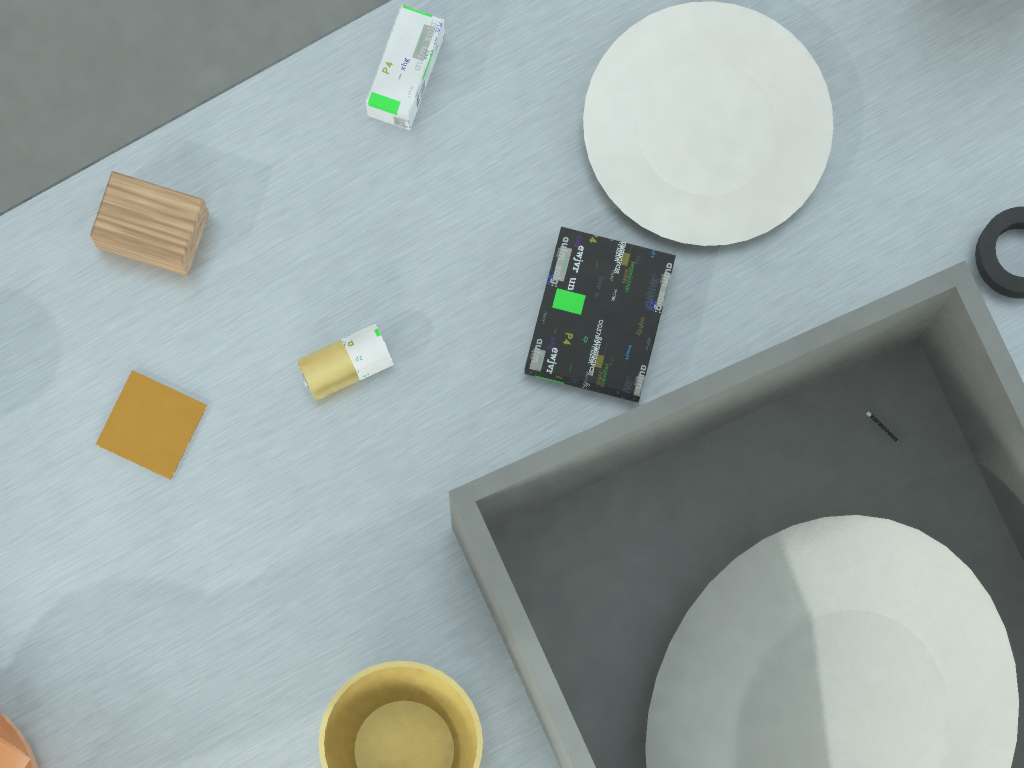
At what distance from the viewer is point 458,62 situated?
2050 millimetres

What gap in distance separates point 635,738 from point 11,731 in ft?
1.15

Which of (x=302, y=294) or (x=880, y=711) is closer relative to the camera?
(x=880, y=711)

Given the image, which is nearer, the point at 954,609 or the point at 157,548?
the point at 954,609

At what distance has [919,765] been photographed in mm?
1874

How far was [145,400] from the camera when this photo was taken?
2014 millimetres

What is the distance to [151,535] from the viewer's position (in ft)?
6.58

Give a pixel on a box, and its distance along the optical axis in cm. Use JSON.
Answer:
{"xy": [599, 314], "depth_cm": 200.2}

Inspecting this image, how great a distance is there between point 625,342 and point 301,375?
186 millimetres

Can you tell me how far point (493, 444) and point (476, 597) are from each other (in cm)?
8.9

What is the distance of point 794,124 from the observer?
2.04 metres

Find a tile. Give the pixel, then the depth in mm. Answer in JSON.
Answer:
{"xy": [151, 424], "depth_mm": 2012}

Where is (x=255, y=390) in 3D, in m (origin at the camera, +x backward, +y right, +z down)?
(-2.019, -0.148, 0.004)

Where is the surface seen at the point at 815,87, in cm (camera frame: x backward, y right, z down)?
(-203.4, 17.6, -17.2)

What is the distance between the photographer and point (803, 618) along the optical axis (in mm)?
1941

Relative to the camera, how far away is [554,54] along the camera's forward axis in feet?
6.73

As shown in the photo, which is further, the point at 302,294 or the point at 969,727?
the point at 302,294

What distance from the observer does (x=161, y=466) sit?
6.588ft

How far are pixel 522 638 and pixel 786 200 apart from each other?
344mm
